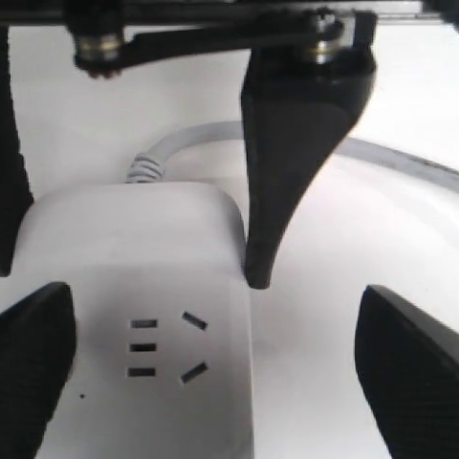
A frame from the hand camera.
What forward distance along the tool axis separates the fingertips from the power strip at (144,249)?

Around 2.7 centimeters

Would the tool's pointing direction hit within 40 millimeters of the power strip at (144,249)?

Yes

